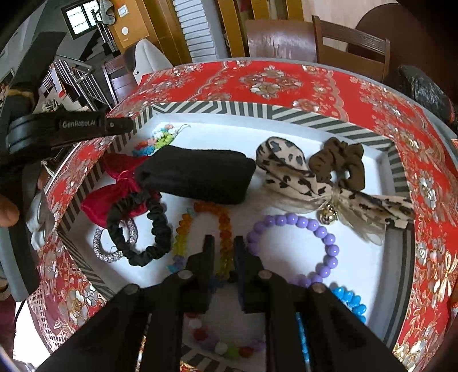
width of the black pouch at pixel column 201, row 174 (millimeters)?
46 mm.

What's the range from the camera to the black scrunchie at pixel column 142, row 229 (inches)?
6.2 in.

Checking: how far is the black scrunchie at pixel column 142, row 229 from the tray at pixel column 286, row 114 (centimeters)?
18.8 cm.

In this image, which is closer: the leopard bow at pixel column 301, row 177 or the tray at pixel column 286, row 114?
The leopard bow.

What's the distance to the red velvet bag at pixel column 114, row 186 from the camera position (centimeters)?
16.0 cm.

